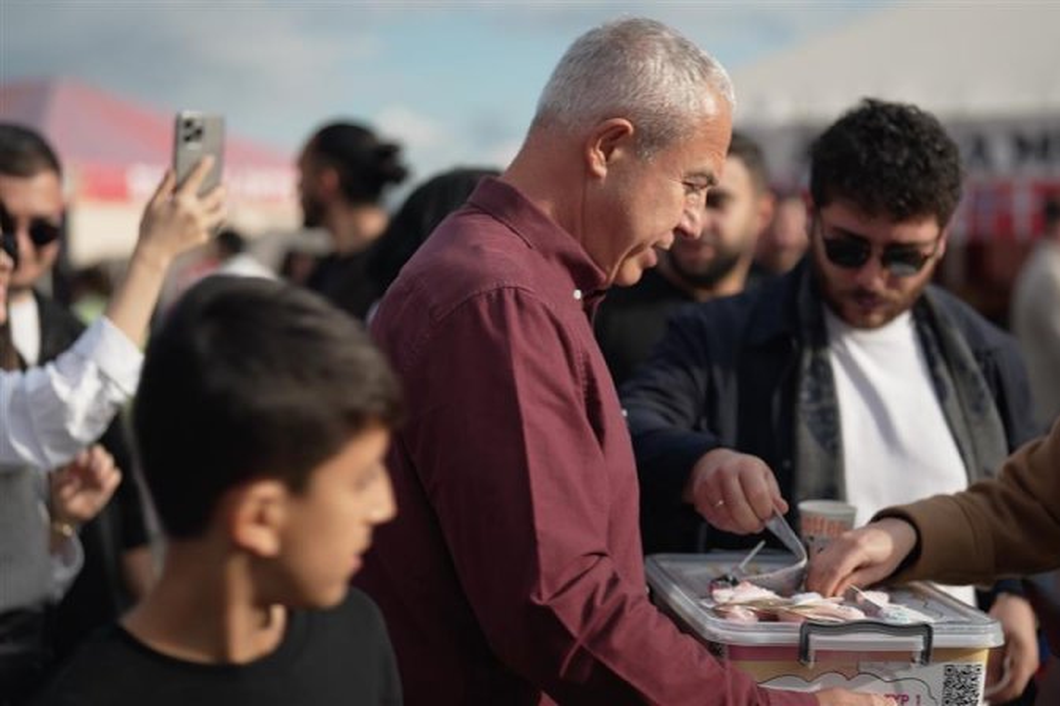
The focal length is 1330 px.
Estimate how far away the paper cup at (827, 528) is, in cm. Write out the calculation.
Opposite edges: (811, 499), (811, 558)
Actual size ≈ 11.9 cm
Size in the image = 558 - 499 = 59 px
Distance from the camera = focal length · actual size / size in the image = 1330 · 11.9 / 59 = 268.3 cm
